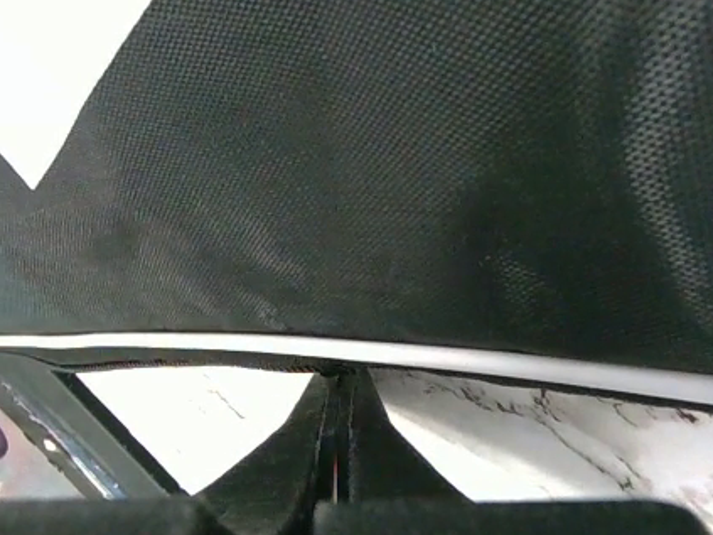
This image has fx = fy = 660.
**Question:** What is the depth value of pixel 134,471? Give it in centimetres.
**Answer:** About 32 cm

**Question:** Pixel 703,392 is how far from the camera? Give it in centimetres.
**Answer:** About 8 cm

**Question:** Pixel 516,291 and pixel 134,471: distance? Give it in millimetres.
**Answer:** About 280 mm

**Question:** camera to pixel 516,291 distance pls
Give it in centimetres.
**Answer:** About 8 cm

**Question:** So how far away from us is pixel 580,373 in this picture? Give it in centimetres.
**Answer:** About 9 cm

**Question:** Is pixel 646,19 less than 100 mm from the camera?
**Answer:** Yep

